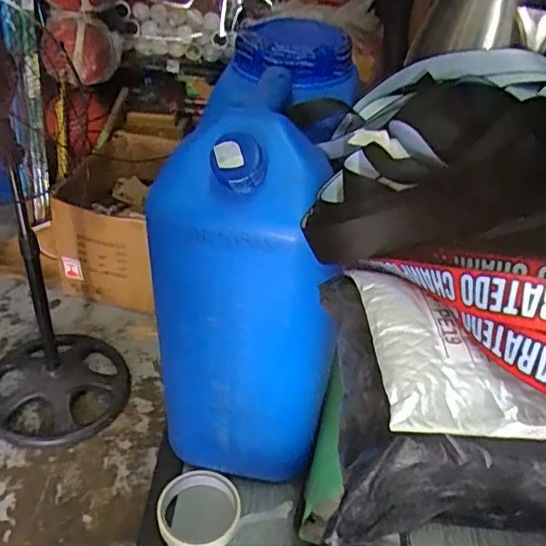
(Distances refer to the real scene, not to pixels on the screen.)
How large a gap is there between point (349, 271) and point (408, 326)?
0.283ft

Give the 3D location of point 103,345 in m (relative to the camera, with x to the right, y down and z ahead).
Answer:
(-0.556, 0.237, 1.911)

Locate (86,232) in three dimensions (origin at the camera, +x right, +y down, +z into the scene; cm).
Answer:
(-61.1, -13.3, 192.1)

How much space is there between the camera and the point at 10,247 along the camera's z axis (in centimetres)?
210.6

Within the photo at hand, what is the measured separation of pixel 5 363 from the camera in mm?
1800

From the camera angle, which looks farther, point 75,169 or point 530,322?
point 75,169

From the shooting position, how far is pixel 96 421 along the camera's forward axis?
165.3 cm

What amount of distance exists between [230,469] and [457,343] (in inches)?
16.65

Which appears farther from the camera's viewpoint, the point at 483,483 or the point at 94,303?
the point at 94,303

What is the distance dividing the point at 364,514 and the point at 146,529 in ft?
1.356

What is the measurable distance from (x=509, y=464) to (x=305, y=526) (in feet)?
1.196

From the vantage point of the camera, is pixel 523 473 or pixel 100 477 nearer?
pixel 523 473

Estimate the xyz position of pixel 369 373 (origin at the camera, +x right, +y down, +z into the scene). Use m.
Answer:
(0.055, 0.057, 0.334)

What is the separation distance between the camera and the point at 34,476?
153.3 cm

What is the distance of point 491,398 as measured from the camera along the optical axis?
0.951ft

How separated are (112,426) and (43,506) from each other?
0.889 feet

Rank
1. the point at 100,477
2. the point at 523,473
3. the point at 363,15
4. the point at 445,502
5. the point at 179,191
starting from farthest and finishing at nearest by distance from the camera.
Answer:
the point at 100,477
the point at 363,15
the point at 179,191
the point at 445,502
the point at 523,473

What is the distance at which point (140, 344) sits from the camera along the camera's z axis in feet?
6.299

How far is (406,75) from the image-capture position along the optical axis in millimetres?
552

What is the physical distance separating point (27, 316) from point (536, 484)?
1993 mm

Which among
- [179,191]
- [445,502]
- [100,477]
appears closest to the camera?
[445,502]

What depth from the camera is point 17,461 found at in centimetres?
158.8

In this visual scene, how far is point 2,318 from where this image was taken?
6.495 ft
